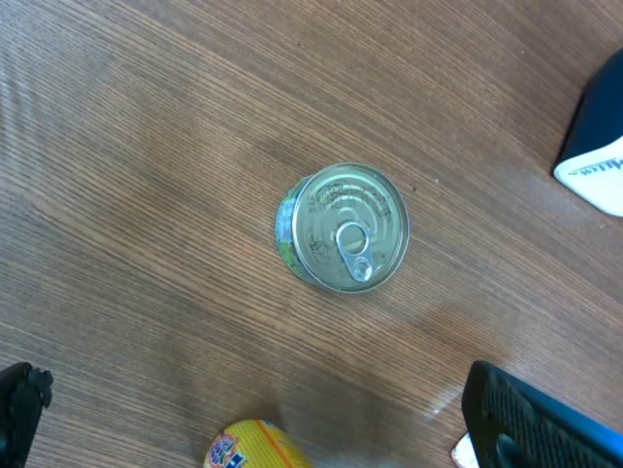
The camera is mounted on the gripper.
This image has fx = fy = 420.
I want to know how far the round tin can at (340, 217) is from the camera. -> That's 245 millimetres.
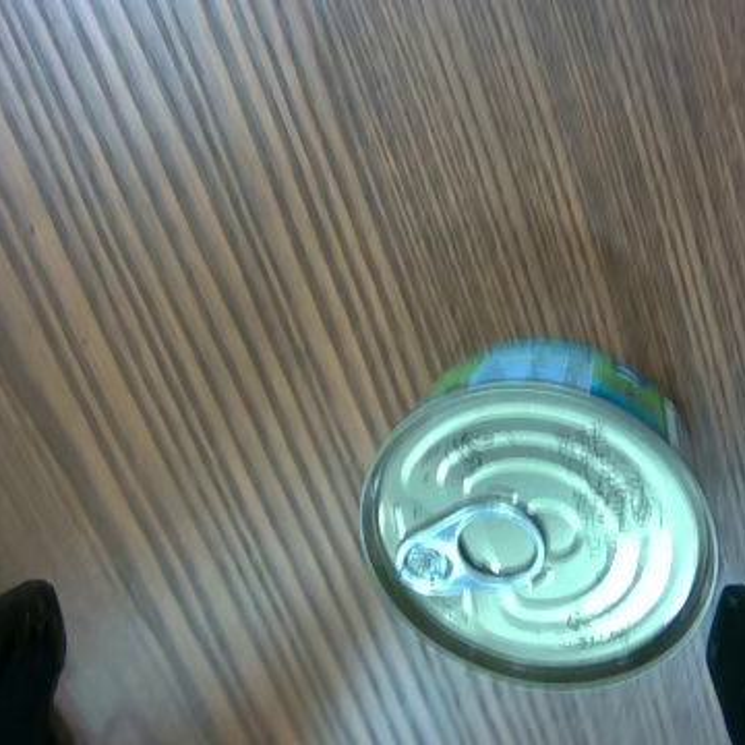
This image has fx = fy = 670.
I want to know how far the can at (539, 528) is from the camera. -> That's 138 millimetres.
